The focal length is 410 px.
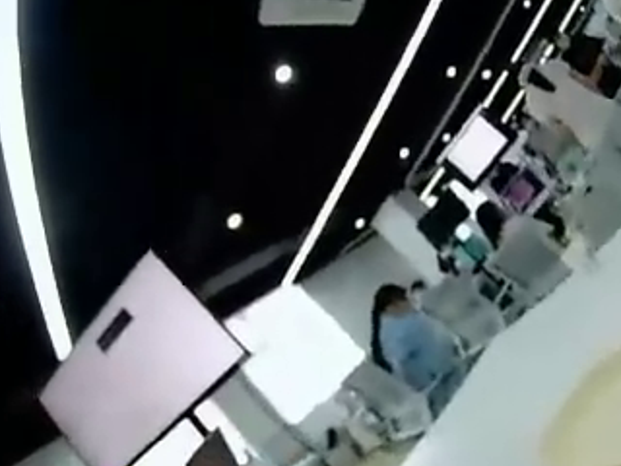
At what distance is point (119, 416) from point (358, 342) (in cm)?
490.9

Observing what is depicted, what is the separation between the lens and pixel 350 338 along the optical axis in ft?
18.235

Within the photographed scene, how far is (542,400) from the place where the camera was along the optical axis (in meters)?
0.525

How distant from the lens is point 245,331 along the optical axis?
17.548 ft

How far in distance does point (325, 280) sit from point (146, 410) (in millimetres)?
5320

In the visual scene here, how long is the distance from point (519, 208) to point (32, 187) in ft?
9.882

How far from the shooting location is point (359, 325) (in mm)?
5733

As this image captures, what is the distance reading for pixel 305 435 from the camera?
4.501m

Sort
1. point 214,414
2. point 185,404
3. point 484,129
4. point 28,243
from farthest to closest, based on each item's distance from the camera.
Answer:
point 214,414
point 484,129
point 28,243
point 185,404

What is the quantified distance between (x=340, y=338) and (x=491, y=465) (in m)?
5.186

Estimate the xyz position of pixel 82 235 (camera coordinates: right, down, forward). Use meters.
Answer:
(-1.616, -0.039, 2.642)

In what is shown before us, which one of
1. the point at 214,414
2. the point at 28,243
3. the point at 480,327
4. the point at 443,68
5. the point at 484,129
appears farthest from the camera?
the point at 443,68

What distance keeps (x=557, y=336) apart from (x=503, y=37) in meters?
5.951

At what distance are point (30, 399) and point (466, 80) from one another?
678.5 centimetres

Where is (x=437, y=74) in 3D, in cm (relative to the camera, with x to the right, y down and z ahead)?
(170.4, -210.3, 492.6)

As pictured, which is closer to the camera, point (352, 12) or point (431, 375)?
point (431, 375)

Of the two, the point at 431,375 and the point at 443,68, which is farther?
the point at 443,68

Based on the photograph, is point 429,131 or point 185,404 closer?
point 185,404

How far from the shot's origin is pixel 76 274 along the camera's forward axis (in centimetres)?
280.3

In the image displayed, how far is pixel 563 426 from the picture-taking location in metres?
0.371

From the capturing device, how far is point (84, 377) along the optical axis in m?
0.915

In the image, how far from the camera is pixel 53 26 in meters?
1.576

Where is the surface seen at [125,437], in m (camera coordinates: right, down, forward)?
(-0.465, 0.514, 0.872)
